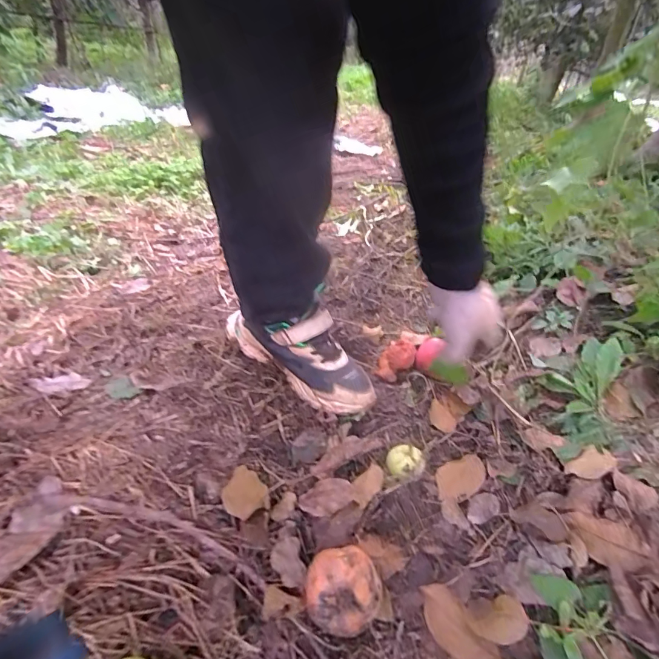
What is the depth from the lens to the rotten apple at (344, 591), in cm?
33.4
